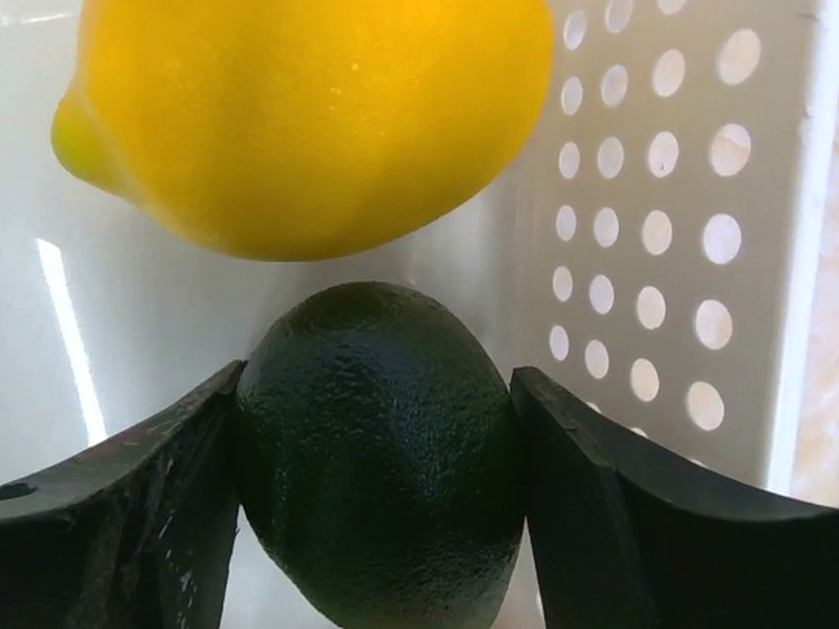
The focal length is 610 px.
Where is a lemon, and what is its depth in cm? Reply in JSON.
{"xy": [298, 85], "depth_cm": 8.4}
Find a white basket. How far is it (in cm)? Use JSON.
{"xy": [33, 259], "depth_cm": 13.5}
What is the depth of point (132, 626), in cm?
7.5
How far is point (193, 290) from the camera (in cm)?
14.5
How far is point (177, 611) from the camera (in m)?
0.090
